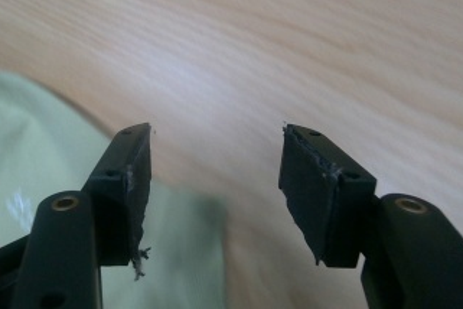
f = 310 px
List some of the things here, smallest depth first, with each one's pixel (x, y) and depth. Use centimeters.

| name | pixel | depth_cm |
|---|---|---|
| black plastic part | [59, 267] | 6.3 |
| black plastic part | [118, 186] | 8.9 |
| black plastic part | [329, 197] | 9.0 |

